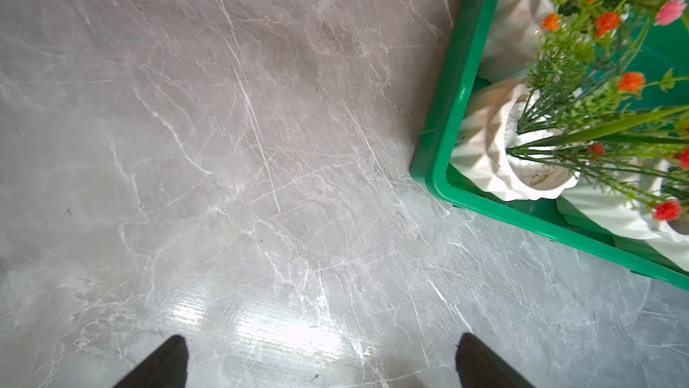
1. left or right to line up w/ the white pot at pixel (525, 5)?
right
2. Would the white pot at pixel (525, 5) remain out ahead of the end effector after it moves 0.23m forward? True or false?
False
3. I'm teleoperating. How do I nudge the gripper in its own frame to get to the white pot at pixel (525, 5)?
Right 0.147m, then up 0.112m, then forward 0.174m
